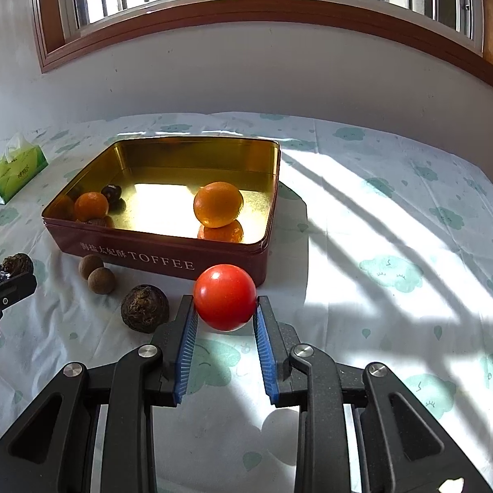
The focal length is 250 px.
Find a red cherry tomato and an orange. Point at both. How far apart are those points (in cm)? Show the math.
Red cherry tomato: at (225, 290), depth ≈ 10.6 cm
Orange: at (218, 202), depth ≈ 19.1 cm
Difference across the image ≈ 5.0 cm
Depth difference = 19.1 - 10.6 = 8.5 cm
Total distance = √(difference across the image² + depth difference²) = √(5.0² + 8.5²) = 9.9 cm
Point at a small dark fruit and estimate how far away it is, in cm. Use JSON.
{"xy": [145, 307], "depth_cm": 17.0}
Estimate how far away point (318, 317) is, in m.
0.179
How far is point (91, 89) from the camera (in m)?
0.651
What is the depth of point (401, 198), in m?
0.274
